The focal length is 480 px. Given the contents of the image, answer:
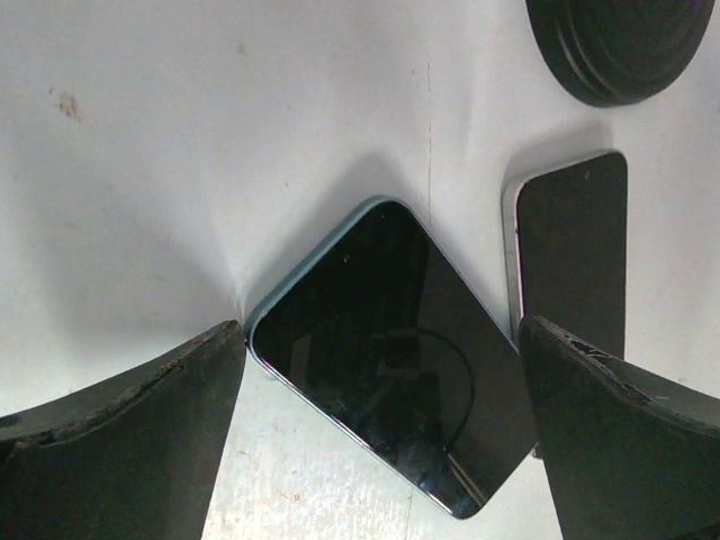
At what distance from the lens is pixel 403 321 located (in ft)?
0.585

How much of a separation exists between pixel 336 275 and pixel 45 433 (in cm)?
10.1

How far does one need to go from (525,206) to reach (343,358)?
0.312 feet

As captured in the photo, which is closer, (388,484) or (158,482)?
(158,482)

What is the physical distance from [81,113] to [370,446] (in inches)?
5.69

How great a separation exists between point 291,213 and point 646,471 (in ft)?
0.384

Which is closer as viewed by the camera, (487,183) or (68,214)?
(68,214)

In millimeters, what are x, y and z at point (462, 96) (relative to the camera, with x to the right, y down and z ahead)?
(38, -64, 178)

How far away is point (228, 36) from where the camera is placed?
13.6cm

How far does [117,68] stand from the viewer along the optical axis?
12.5cm

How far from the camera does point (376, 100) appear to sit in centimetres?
16.1

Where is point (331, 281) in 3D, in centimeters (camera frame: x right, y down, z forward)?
(-0.9, 0.4, 16.1)

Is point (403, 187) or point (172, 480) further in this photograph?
point (403, 187)

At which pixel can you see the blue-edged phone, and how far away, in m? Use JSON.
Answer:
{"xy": [397, 360], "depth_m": 0.182}

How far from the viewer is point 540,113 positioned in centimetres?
19.8

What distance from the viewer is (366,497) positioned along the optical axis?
19.7 cm

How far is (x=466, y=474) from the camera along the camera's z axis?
21.4 centimetres

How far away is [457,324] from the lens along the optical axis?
0.192 metres
